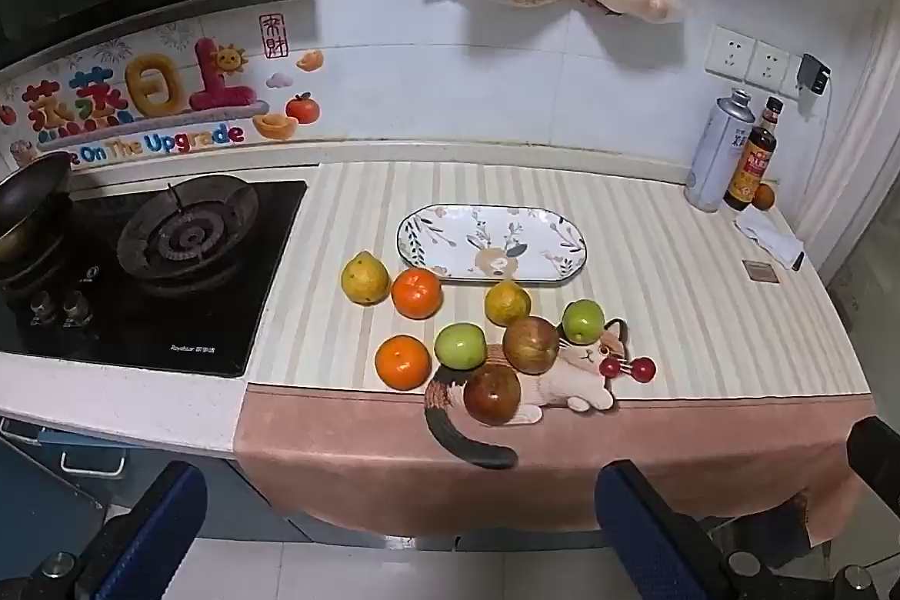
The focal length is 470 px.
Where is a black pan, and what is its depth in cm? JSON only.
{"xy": [11, 207], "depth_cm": 73.3}
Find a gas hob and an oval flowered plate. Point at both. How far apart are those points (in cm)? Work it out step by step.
Gas hob: pixel (141, 271), depth ≈ 63.9 cm
Oval flowered plate: pixel (491, 251), depth ≈ 67.8 cm
Gap in the image plane ≈ 52.8 cm
Depth gap = 67.8 - 63.9 = 3.9 cm
Total distance = √(gap in the image plane² + depth gap²) = √(52.8² + 3.9²) = 52.9 cm
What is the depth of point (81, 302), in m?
0.611
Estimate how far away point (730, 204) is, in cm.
75.2
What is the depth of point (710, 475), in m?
0.496
